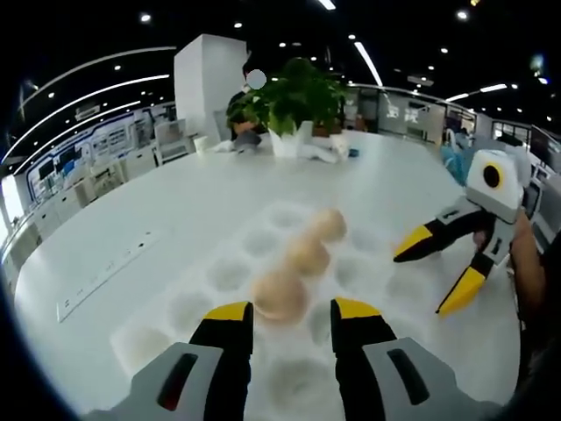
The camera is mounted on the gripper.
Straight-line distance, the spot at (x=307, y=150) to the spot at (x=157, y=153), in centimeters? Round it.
About 225 centimeters.
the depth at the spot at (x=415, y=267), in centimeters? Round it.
About 15 centimeters.
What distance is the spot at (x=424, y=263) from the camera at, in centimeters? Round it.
About 15 centimeters.
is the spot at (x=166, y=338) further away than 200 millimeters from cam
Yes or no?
No.
